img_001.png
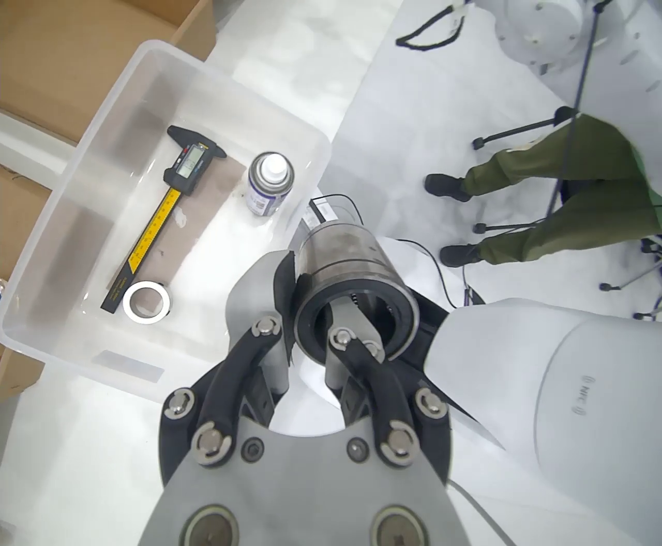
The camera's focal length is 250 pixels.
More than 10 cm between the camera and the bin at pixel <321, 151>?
yep
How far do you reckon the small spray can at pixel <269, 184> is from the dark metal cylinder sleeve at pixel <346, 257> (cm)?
I get 14.6 cm.
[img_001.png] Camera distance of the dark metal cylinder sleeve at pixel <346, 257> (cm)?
It's 11.8 cm away.
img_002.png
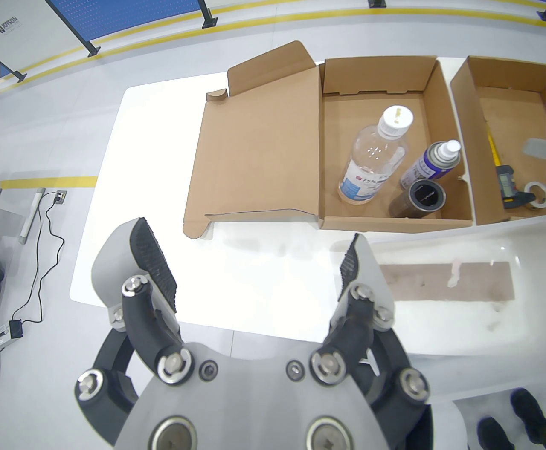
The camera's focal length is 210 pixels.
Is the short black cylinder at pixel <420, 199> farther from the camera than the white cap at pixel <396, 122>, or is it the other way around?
It's the short black cylinder.
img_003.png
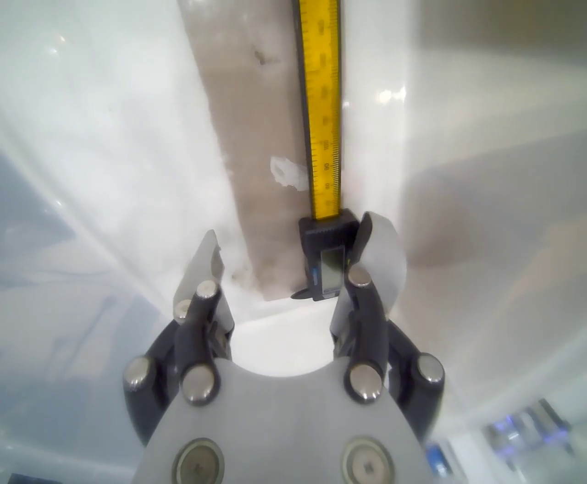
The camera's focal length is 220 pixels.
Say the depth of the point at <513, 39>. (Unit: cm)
I'd say 8.3 cm.
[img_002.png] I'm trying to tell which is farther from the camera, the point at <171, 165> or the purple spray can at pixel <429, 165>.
The point at <171, 165>, I'd say.
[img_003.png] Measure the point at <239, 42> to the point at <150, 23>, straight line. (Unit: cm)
I get 3.1 cm.
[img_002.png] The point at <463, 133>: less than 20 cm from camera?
nope
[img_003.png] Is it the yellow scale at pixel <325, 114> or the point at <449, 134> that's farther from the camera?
The point at <449, 134> is further away.
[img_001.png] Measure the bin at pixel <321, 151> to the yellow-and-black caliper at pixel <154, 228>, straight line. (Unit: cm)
Straight line: 21.0 cm.
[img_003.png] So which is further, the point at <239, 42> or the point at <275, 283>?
It's the point at <275, 283>.
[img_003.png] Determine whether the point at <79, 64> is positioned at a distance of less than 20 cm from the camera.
yep
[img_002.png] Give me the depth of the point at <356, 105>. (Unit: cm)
Roughly 41.5 cm from the viewpoint.
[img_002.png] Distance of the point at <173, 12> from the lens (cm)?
It's 176.3 cm away.
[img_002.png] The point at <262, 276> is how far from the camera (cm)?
Depth: 37.5 cm.
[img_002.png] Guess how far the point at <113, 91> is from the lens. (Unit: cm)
The camera is 180.2 cm from the point at <113, 91>.
